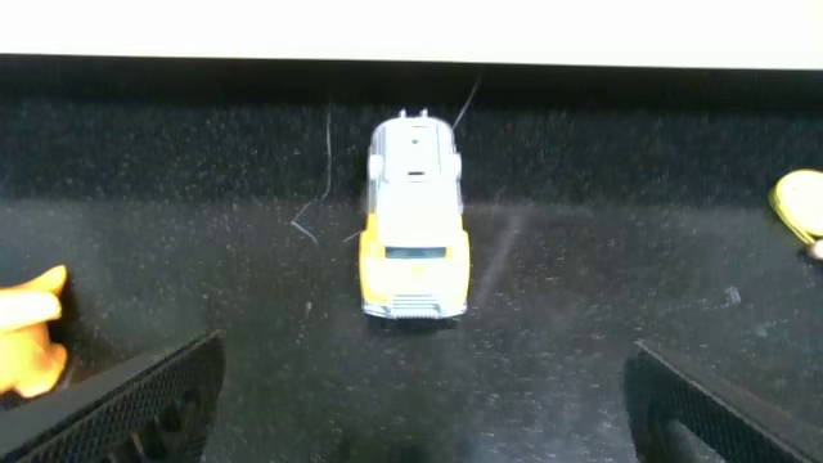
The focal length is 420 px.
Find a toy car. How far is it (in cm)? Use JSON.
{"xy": [413, 237], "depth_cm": 20.0}
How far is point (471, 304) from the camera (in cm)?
25.2
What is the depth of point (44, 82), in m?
0.345
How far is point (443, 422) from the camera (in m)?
0.218
